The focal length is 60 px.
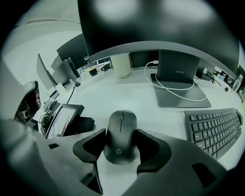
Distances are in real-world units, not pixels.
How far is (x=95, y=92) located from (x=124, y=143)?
0.242 metres

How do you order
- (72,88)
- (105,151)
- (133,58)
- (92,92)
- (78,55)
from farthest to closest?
1. (78,55)
2. (72,88)
3. (133,58)
4. (92,92)
5. (105,151)

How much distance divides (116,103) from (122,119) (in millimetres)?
91

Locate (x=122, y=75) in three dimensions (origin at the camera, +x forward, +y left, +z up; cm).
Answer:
(27.1, -0.2, 11.7)

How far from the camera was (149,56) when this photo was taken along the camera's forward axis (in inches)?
10.59

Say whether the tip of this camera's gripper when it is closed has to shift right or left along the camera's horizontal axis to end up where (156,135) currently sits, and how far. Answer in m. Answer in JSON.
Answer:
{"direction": "right", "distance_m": 0.050}

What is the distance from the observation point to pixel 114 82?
0.279 m

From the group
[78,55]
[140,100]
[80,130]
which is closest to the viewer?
[80,130]

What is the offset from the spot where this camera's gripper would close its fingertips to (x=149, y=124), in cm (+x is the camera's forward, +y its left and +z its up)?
(0.9, -6.7, -0.2)

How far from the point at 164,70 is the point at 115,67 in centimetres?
20.8

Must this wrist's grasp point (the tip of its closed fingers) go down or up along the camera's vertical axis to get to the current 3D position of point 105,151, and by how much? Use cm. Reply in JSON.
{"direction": "down", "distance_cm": 3.2}

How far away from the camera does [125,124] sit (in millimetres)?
89

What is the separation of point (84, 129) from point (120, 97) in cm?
14.0

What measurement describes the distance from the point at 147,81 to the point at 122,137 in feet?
0.728

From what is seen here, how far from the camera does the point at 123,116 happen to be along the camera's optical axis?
9.6cm

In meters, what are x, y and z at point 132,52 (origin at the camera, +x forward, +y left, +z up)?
(0.278, -0.060, 0.270)

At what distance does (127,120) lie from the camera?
0.306 ft

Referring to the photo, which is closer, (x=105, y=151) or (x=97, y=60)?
(x=105, y=151)

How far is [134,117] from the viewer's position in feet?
0.330

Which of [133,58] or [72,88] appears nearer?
[133,58]

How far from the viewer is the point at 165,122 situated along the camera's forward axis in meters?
0.108

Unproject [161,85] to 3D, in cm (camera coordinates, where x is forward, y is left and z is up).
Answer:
(17.1, -13.2, 4.8)

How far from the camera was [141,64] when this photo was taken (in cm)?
32.3

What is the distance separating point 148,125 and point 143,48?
155mm

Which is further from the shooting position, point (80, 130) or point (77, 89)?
point (77, 89)

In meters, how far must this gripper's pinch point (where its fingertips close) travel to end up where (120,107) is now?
0.066

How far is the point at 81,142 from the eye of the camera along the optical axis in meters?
0.043
